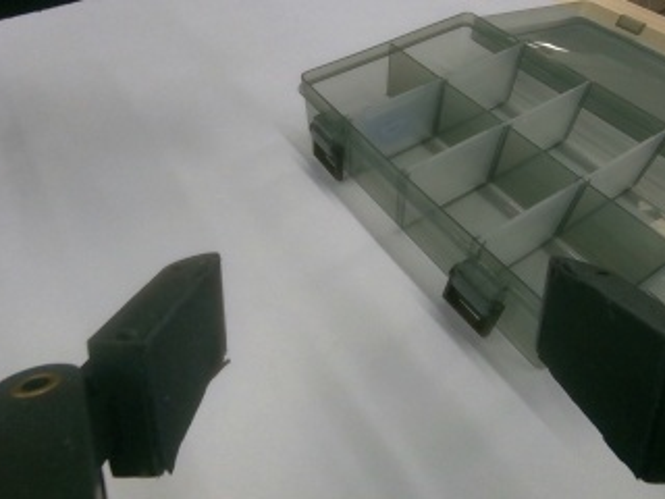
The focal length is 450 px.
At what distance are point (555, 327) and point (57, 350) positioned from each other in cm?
20.6

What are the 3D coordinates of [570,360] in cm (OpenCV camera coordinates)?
(4.4, 2.0, 8.2)

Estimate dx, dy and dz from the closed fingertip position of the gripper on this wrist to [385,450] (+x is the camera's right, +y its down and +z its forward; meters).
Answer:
(0.010, 0.068, 0.060)

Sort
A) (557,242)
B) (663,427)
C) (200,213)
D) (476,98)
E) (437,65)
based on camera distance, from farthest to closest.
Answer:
1. (437,65)
2. (476,98)
3. (200,213)
4. (557,242)
5. (663,427)

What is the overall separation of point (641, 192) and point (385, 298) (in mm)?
156

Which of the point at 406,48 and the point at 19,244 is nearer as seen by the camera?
the point at 19,244

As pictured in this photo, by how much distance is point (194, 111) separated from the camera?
12.10 inches

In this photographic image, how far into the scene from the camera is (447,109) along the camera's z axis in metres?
0.257

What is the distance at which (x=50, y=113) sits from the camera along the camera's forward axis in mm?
312

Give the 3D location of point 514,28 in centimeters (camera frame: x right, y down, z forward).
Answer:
(13.1, -15.9, 32.1)

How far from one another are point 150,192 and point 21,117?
130 millimetres

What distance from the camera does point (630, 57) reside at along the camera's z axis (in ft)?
1.043

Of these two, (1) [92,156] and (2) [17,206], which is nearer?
(2) [17,206]

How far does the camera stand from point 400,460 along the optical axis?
6.68 inches

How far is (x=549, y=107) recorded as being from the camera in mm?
233

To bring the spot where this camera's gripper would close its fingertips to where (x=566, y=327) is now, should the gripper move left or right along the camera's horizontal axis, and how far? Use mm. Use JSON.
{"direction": "right", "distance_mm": 33}

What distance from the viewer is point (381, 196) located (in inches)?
9.25

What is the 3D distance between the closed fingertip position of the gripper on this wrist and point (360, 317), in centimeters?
9.7

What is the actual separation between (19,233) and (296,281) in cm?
15.7

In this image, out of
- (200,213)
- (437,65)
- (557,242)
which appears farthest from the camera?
(437,65)

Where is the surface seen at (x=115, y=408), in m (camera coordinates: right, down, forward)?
(-0.032, 0.023, 0.066)

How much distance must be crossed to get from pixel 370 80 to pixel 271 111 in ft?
0.229

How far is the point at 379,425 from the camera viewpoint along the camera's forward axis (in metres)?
0.178

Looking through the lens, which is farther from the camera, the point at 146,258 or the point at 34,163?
the point at 34,163

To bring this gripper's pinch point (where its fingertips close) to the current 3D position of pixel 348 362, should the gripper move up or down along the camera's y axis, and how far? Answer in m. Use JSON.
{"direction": "down", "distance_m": 0.040}

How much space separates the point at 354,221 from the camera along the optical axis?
0.242 metres

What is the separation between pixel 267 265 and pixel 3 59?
0.996ft
